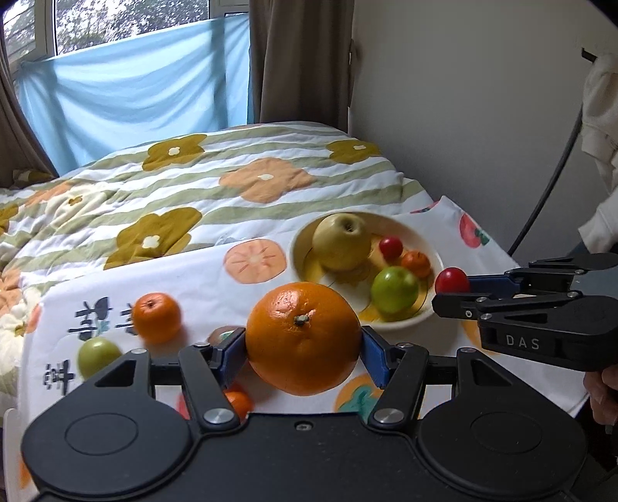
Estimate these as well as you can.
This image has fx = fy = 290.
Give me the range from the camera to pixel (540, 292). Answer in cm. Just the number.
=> 15.5
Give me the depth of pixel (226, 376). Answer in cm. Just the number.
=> 10.3
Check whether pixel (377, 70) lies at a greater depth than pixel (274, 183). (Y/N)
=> Y.
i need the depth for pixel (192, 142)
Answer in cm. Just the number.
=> 104.4
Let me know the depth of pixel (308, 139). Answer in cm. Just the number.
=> 111.1
